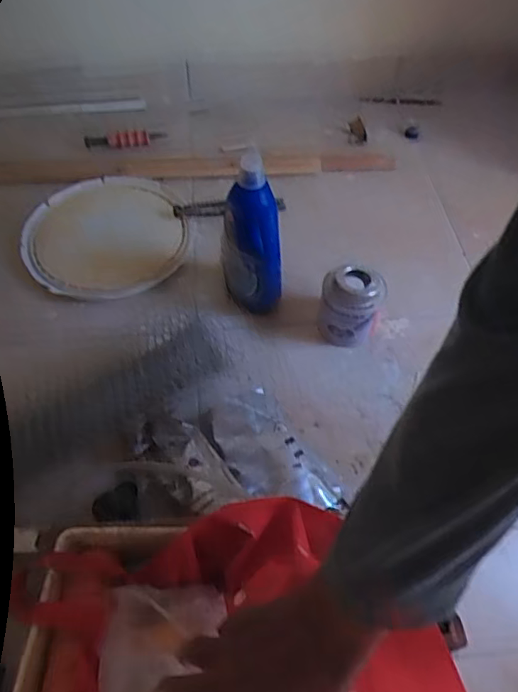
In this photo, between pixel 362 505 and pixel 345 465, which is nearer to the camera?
pixel 362 505

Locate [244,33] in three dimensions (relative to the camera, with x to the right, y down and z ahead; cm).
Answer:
(-3.1, -66.2, 116.5)

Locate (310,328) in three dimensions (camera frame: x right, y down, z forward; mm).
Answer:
(86, -29, 923)

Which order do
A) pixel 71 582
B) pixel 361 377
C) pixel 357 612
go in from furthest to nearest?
1. pixel 361 377
2. pixel 71 582
3. pixel 357 612

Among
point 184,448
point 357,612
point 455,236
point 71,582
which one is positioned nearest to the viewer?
point 357,612

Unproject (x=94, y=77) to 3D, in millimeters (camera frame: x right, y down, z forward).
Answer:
(-369, -603, 1234)

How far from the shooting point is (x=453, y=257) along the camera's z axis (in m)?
1.038

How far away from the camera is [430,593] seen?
295 millimetres

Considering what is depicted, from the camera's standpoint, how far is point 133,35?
1.109 m

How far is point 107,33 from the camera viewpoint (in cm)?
109.6

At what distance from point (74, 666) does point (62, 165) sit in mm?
959

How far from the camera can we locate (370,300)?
81.7cm

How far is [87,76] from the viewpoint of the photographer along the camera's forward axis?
123.1cm

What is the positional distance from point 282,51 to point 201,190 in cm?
38.6

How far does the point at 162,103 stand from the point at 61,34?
0.962 feet

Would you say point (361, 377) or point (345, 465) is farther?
point (361, 377)

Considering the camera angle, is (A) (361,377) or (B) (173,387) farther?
(A) (361,377)

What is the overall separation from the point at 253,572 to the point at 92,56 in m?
1.110

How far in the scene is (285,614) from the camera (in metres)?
0.350

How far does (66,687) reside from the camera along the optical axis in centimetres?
51.8

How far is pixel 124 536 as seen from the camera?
61.3cm

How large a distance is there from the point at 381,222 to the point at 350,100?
477mm

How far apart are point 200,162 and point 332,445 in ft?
2.216
